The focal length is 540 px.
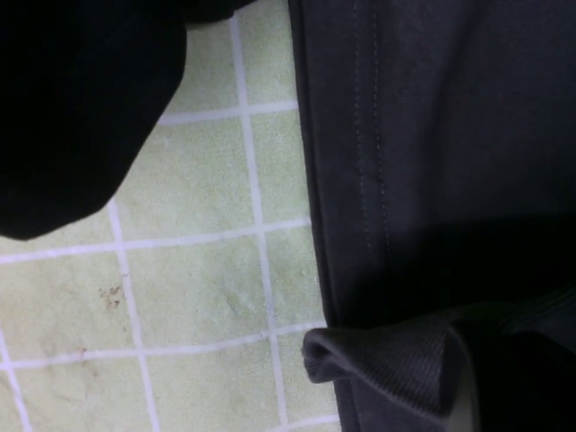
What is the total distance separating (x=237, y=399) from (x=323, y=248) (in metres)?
0.067

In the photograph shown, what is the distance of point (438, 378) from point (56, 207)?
3.84 inches

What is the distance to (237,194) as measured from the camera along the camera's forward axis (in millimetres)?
179

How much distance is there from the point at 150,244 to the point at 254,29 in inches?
3.03

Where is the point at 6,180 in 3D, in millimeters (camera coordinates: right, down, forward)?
(-57, -7, 111)

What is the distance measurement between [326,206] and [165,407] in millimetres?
97

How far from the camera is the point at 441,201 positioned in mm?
176

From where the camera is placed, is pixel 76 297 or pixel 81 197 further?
pixel 76 297

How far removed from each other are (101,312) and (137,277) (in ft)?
0.062

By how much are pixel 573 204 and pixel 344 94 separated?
8.4cm

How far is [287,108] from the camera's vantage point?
17.3 cm

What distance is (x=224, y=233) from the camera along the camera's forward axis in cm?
18.2

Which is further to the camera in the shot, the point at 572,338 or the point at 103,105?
the point at 572,338

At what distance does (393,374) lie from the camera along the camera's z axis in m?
0.139

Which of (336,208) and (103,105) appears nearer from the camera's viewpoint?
(103,105)

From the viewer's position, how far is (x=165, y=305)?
188mm

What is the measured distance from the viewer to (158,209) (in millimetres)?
179

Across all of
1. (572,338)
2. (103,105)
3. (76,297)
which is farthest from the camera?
(76,297)

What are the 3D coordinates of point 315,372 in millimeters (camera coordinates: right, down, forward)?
(9, 53, 183)

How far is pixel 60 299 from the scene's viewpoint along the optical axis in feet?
0.614

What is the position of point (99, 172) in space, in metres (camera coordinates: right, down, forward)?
(-0.042, -0.010, 0.121)

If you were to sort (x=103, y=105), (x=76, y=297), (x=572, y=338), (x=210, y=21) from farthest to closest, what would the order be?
(x=76, y=297)
(x=210, y=21)
(x=572, y=338)
(x=103, y=105)

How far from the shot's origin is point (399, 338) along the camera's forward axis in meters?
0.145
